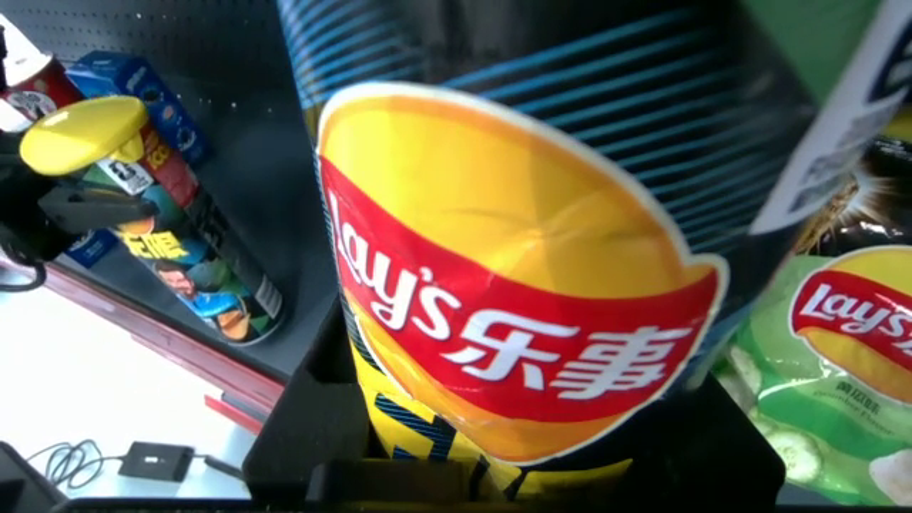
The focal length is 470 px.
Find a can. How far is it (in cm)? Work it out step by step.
Location: (173, 241)
Opposite edges: (130, 251), (196, 179)
Size in pixels = sqrt((196 - 130)^2 + (251 - 179)^2) = 98 px
Actual size ≈ 6.7 cm
Depth = focal length * actual size / size in pixels = 470 * 6.7 / 98 = 32.1 cm
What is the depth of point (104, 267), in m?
0.514
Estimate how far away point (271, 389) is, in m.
0.394
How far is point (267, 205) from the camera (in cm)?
51.7
